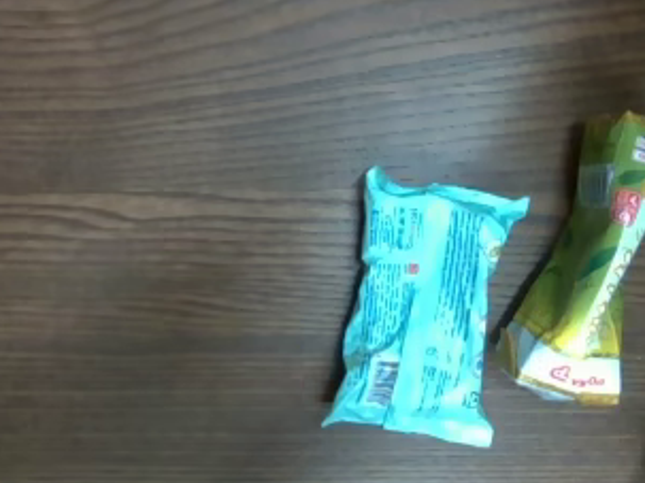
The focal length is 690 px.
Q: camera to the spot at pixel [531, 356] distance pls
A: 30.0 cm
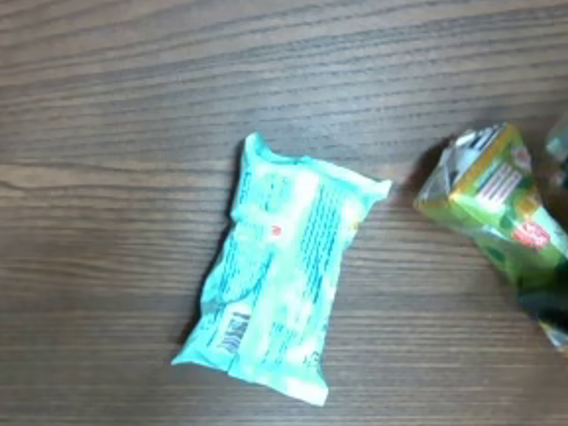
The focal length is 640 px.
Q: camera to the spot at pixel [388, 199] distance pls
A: 36.3 cm
